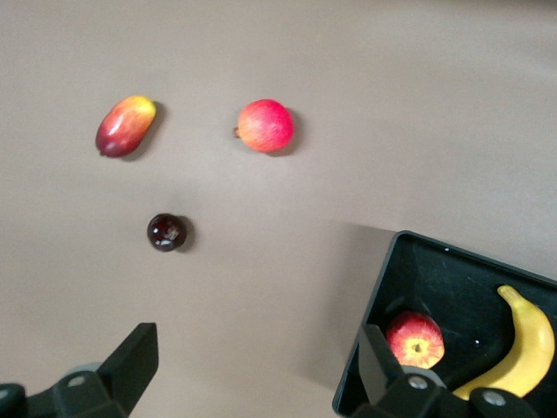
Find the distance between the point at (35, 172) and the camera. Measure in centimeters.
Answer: Its depth is about 65 cm.
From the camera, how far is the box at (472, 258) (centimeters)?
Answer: Looks like 46 cm.
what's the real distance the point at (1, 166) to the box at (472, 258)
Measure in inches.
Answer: Close to 33 in.
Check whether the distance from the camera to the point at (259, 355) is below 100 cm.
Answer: yes
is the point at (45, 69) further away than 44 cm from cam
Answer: yes
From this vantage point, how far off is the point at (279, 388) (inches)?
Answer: That's 21 in.
